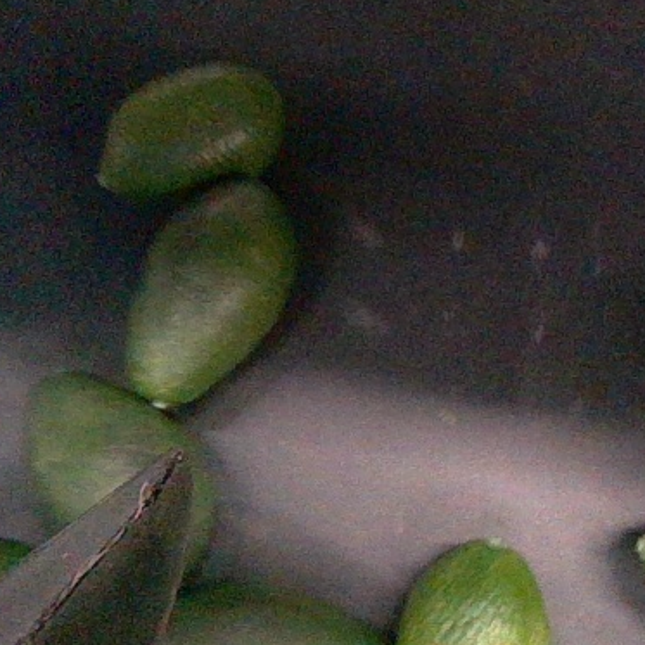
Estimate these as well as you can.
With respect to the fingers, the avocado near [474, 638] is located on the right.
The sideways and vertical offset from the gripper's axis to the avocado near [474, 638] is 1 cm to the right and 14 cm down.
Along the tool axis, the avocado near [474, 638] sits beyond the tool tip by 7 cm.
